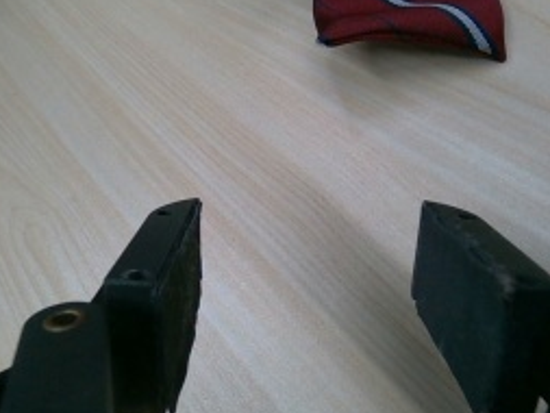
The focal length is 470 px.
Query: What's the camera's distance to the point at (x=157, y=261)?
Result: ~7.6 cm
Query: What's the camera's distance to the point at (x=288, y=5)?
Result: ~19.2 cm
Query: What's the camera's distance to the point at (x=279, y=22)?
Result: ~19.0 cm
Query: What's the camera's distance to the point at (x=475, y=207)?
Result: ~14.1 cm
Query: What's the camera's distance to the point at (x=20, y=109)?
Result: ~22.8 cm
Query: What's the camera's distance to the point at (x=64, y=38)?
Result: ~23.6 cm
